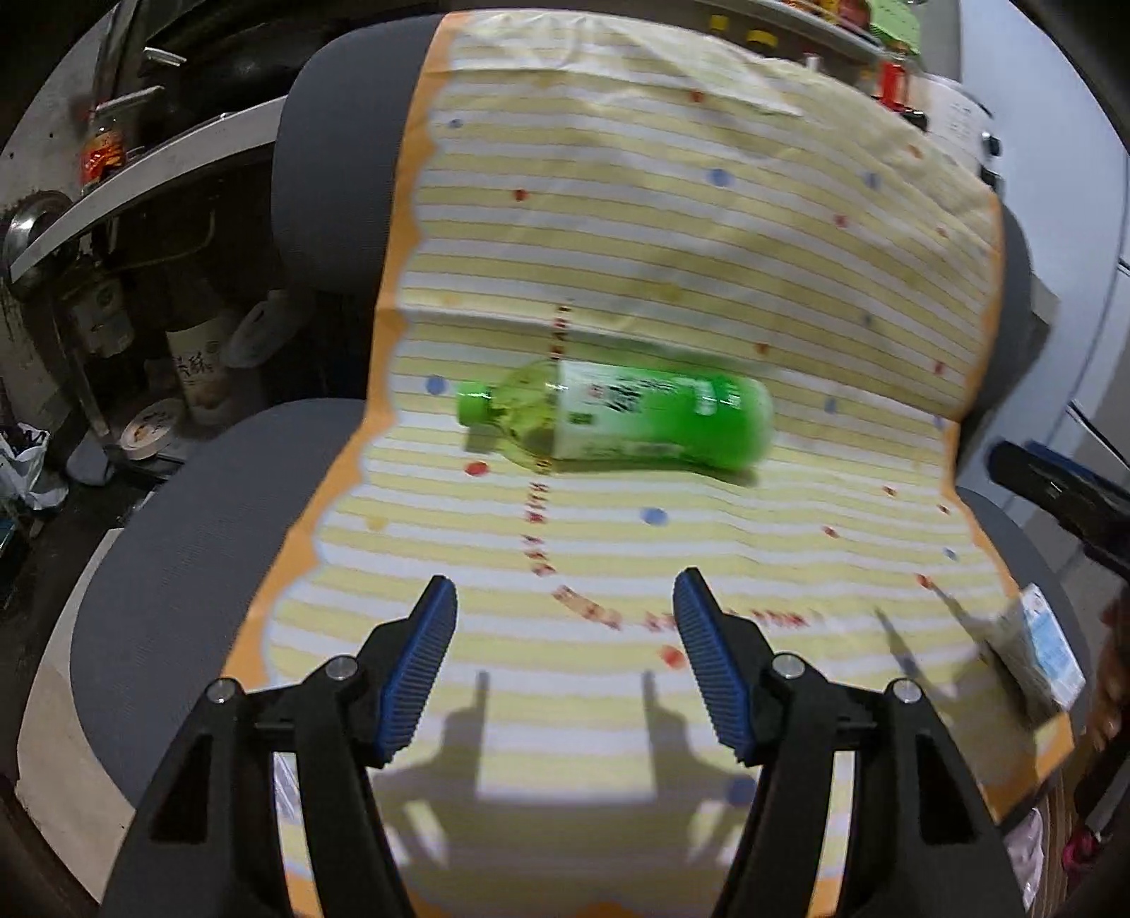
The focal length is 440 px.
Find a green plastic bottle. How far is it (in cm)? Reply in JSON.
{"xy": [563, 409], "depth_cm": 25.8}
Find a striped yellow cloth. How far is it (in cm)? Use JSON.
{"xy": [609, 189], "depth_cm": 25.5}
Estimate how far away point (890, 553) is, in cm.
25.6
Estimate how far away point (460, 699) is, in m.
0.162
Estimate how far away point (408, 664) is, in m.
0.080
